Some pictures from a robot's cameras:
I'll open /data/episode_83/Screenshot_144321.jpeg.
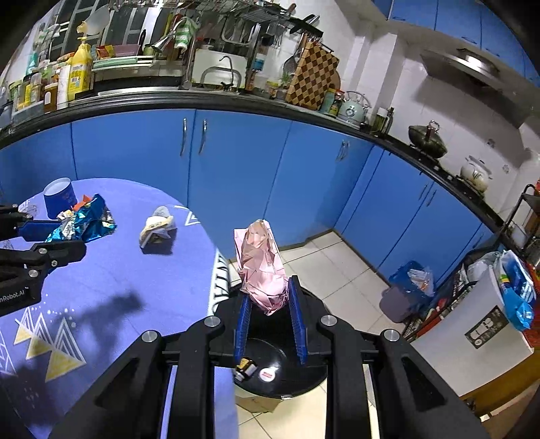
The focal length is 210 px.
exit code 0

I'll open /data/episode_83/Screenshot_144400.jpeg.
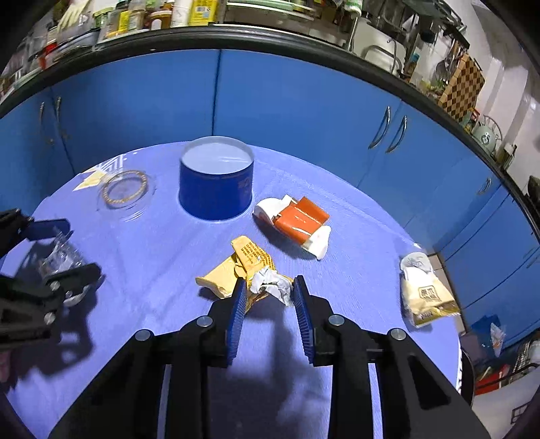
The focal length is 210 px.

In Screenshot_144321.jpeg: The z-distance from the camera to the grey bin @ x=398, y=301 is 0.947 meters.
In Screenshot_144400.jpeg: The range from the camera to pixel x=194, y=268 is 0.160 meters.
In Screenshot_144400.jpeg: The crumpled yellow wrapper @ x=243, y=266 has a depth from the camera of 0.145 meters.
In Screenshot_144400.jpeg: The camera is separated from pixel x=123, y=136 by 0.316 meters.
